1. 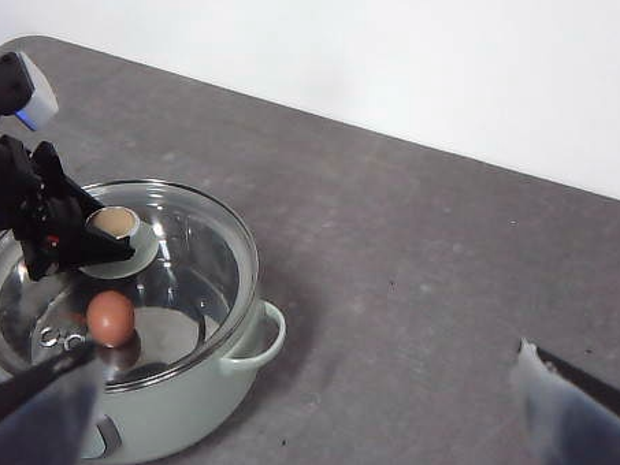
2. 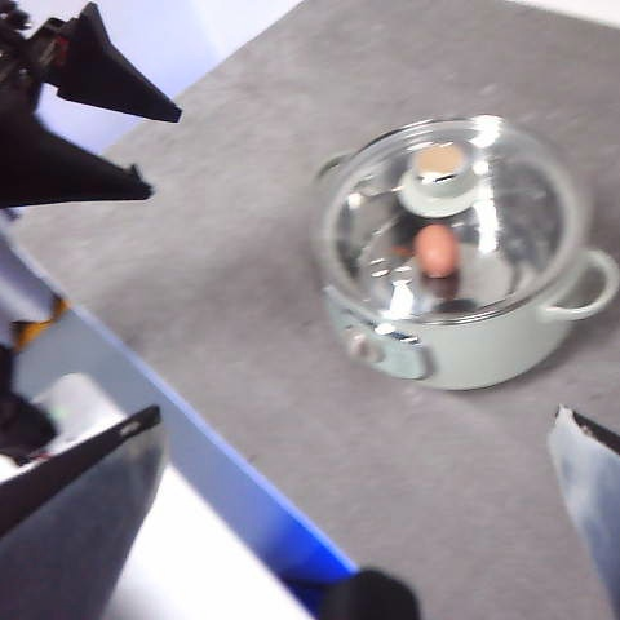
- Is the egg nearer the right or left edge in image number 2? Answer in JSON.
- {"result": "right"}
